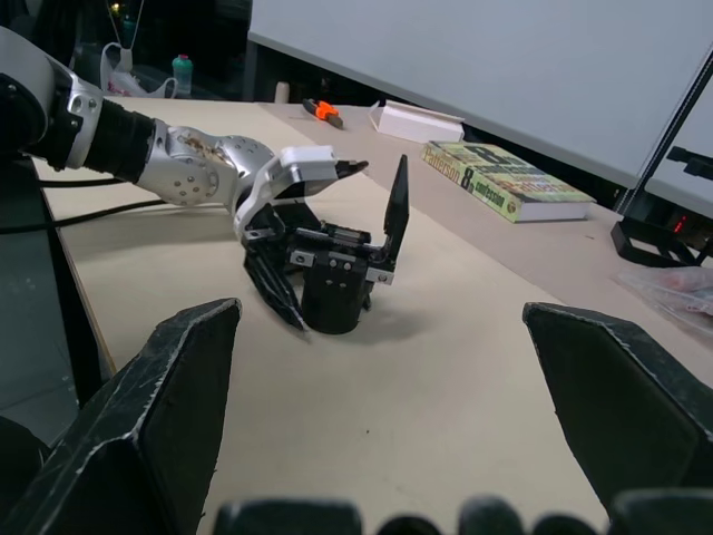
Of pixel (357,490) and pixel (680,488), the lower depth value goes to pixel (680,488).
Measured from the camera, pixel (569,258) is 52 cm away.
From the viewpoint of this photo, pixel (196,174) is 35 cm away.
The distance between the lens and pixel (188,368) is 7 cm.
